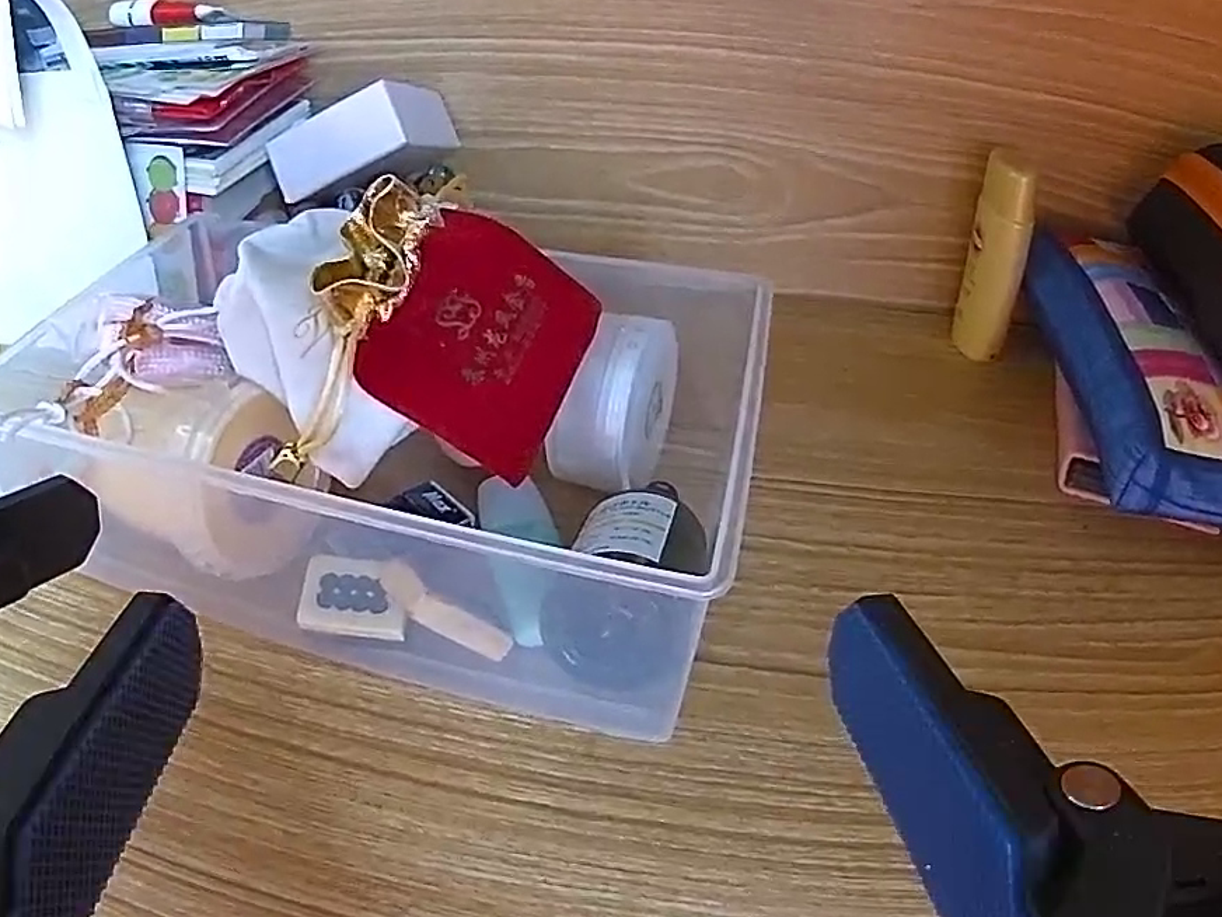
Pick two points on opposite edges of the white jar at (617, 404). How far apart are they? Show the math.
Real size ≈ 6.1 cm
Opposite edges: (591, 485), (647, 316)
Size in the image = sqrt((647 - 591)^2 + (485 - 316)^2) = 178 px
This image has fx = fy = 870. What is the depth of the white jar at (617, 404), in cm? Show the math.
Depth = focal length * real size / size in the image = 870 * 6.1 / 178 = 29.8 cm
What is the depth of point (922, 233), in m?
0.414
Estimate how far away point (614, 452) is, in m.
0.278
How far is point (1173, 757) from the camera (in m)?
0.194
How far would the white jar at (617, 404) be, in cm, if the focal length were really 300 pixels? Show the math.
Depth = focal length * real size / size in the image = 300 * 6.1 / 178 = 10.3 cm
